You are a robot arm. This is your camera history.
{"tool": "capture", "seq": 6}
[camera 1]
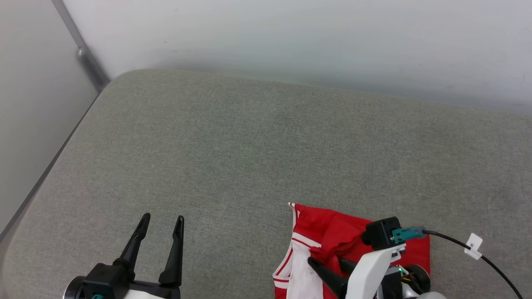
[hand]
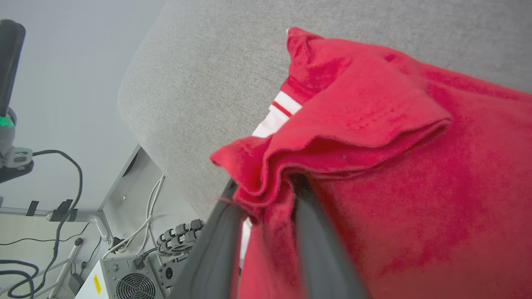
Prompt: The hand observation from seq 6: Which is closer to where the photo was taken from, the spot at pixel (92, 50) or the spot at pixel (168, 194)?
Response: The spot at pixel (92, 50).

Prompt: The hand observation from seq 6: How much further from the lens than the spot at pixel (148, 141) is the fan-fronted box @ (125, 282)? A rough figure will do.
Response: About 282 mm.

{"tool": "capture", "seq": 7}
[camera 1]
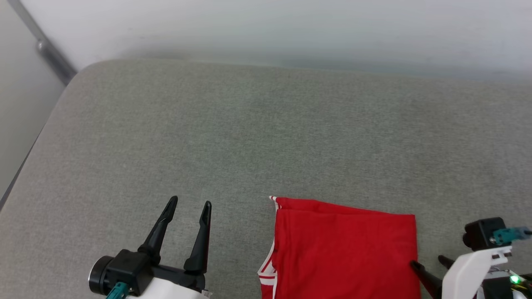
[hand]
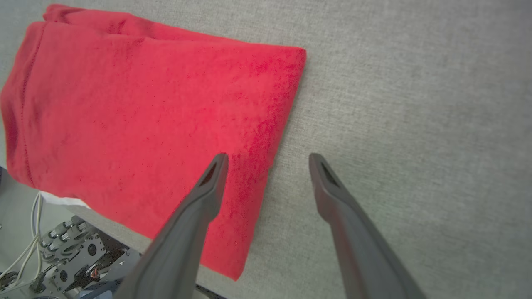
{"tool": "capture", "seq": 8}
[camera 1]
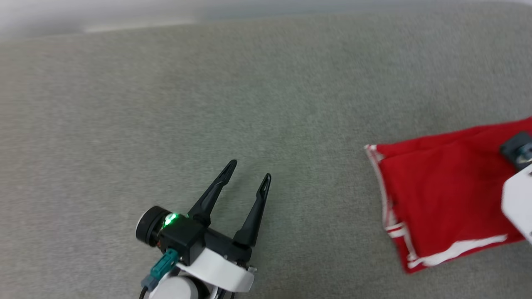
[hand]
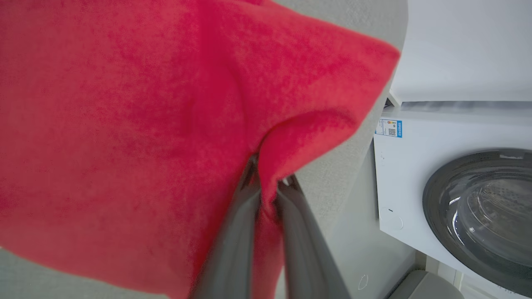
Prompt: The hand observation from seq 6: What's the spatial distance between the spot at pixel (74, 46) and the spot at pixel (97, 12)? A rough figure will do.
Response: About 116 mm.

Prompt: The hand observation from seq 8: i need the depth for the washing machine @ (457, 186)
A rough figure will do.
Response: About 645 mm.

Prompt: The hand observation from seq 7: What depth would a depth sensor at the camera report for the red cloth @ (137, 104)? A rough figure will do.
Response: About 141 mm.

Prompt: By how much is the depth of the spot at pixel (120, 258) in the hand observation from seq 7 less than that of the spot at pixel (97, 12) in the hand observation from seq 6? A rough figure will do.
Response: 123 mm.

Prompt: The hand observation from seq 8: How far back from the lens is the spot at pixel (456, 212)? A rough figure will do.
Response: About 682 mm.

